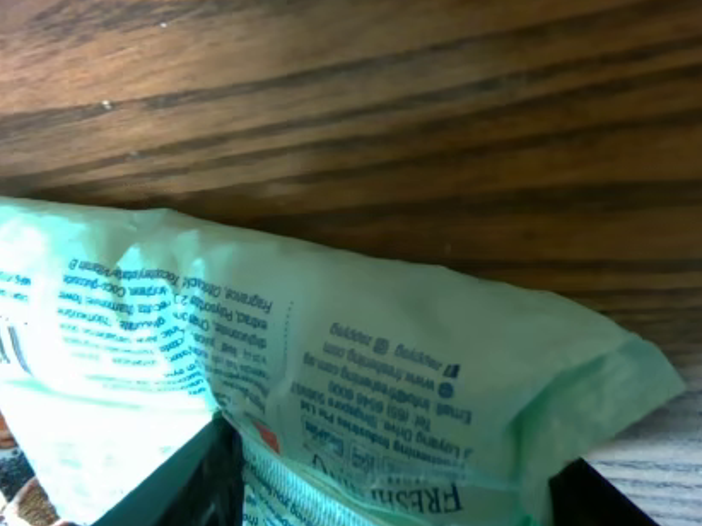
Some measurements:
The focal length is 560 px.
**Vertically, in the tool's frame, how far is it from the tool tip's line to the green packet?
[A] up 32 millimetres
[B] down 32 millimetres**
A

